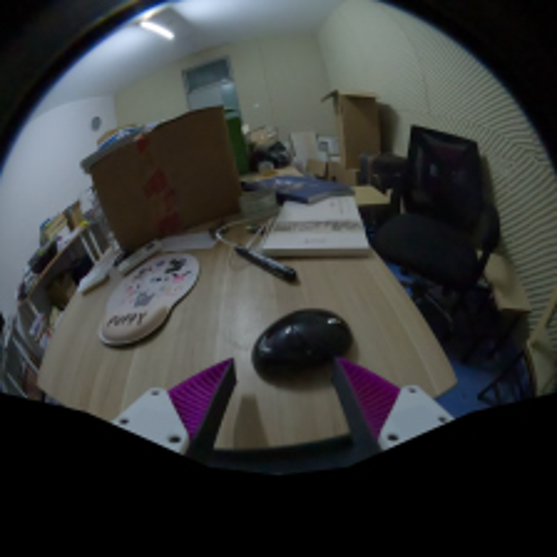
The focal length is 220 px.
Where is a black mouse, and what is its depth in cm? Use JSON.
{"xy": [304, 339], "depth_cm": 18.8}
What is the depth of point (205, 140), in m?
0.44
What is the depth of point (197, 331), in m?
0.27
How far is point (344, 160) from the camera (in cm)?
185.2
